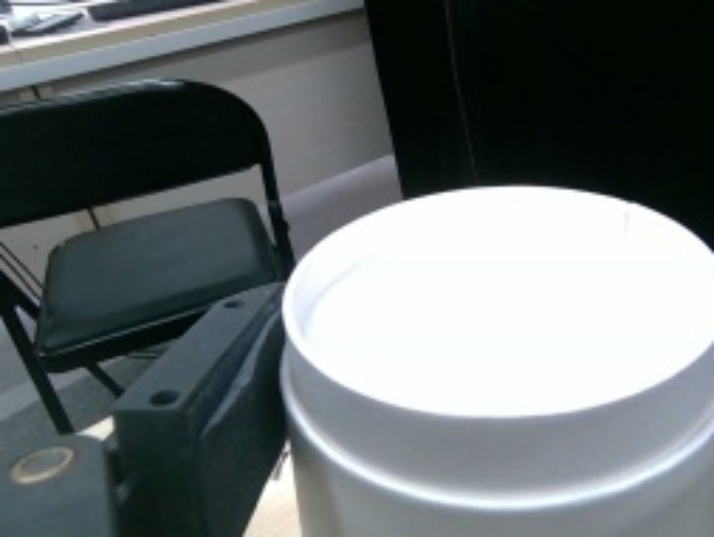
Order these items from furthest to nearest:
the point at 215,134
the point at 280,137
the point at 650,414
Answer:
1. the point at 280,137
2. the point at 215,134
3. the point at 650,414

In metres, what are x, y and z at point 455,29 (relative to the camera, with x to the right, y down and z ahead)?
(0.208, -0.496, 1.267)

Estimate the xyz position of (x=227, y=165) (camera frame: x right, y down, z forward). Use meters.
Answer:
(-0.188, -0.153, 0.955)

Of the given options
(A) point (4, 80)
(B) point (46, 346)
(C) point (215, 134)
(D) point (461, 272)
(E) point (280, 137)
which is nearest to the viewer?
(D) point (461, 272)

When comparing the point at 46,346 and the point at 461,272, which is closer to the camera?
the point at 461,272

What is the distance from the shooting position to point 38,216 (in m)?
0.925

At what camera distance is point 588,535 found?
0.064 meters

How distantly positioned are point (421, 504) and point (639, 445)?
0.025 meters

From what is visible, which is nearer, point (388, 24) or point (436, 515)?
point (436, 515)

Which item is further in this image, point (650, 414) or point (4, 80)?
point (4, 80)

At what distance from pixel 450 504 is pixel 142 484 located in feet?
0.116

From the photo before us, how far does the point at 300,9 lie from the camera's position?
156.1 cm

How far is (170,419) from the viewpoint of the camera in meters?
0.071

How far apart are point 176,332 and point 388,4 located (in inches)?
30.71

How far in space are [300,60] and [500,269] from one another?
1627 mm

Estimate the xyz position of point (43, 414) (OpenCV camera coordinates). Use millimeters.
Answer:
(-668, 316, 1427)

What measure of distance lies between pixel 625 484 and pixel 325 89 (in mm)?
1703

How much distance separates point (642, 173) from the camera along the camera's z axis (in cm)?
102.9

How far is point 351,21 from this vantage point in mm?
1648

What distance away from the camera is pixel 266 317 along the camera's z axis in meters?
0.096

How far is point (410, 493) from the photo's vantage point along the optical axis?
66mm

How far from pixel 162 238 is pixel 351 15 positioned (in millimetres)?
821

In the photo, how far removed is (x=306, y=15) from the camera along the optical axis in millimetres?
1570
